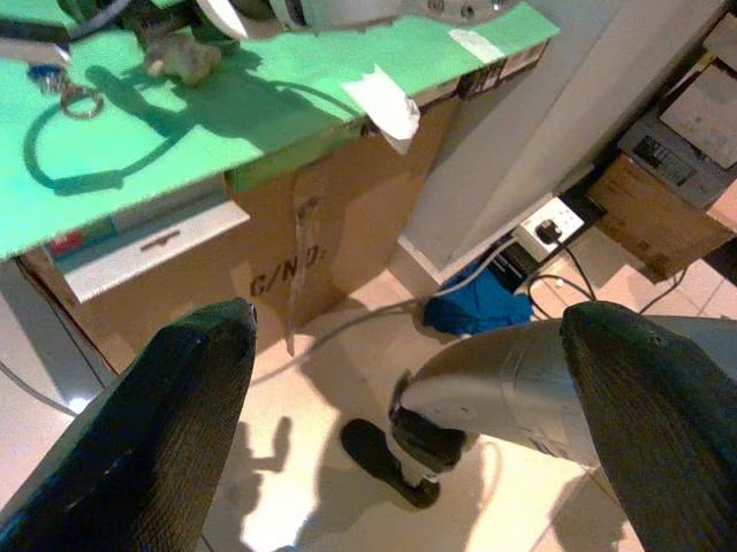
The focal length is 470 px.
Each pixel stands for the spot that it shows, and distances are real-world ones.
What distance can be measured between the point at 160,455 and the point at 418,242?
85.4 cm

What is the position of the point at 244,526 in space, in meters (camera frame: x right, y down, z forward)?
(-0.196, 0.382, 0.705)

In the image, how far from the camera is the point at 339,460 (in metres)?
0.778

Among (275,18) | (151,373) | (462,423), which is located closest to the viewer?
(151,373)

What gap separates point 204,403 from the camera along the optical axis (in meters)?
0.072

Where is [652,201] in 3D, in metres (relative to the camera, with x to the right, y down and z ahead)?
(0.636, -0.172, 1.041)

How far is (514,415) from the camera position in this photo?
327 mm

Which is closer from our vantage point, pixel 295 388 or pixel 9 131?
pixel 9 131

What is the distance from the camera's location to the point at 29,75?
0.275 m

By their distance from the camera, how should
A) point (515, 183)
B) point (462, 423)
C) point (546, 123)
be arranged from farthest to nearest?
point (515, 183) → point (546, 123) → point (462, 423)

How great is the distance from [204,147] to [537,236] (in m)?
0.780

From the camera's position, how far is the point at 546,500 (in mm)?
836

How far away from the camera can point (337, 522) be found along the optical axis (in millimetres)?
737

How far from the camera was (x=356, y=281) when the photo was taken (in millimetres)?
881

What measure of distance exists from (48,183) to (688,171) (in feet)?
3.653

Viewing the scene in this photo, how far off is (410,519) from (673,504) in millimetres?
797

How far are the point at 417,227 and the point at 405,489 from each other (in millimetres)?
464

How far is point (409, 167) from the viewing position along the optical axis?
647mm

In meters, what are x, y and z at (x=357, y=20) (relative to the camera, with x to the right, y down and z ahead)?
(-0.007, -0.115, 0.204)

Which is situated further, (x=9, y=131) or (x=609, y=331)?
(x=9, y=131)

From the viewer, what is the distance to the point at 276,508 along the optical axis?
726mm

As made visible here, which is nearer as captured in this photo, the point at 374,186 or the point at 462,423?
the point at 462,423

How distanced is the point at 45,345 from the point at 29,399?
0.279ft
